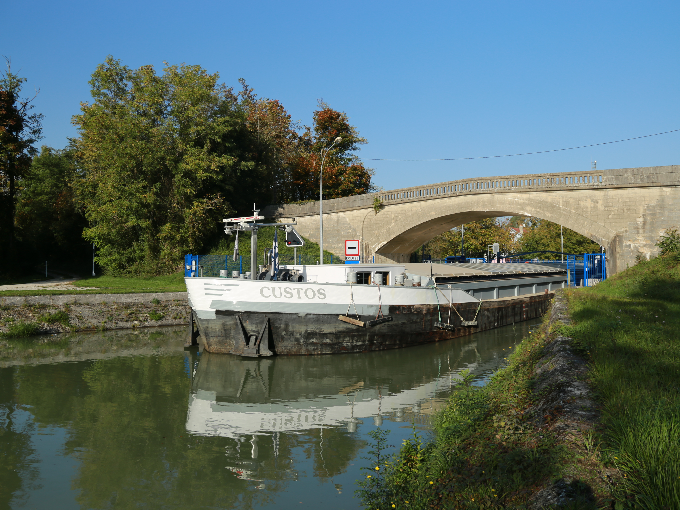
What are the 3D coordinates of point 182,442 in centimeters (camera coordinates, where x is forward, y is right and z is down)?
(793, -252, 300)

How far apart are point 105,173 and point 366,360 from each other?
81.5ft

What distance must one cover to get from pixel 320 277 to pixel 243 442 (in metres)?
8.39

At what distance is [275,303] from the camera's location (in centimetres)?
1337

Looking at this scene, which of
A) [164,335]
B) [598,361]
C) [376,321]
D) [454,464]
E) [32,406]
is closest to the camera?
[454,464]

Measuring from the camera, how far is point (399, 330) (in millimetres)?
15037

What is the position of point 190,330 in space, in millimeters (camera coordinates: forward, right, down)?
(15879, -4775, 2405)

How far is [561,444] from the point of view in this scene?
3.83 metres

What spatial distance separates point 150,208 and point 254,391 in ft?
76.2

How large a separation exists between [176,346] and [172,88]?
21488 mm

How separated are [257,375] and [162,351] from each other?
4.65 metres

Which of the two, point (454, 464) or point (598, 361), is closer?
point (454, 464)

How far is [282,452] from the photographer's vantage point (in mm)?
7409

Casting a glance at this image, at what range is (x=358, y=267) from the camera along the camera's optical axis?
15304 mm

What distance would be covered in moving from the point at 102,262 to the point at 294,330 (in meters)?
23.2

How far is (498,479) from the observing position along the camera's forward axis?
12.7 feet

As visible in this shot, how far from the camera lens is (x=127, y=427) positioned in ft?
28.5

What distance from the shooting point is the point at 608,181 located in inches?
908

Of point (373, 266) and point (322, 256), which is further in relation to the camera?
point (322, 256)

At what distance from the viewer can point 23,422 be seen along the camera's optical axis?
9.00 meters

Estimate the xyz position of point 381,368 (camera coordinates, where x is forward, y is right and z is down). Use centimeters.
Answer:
(1303, 109, 300)

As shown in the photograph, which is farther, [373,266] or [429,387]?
[373,266]

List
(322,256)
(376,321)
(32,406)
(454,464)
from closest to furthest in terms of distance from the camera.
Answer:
(454,464) → (32,406) → (376,321) → (322,256)
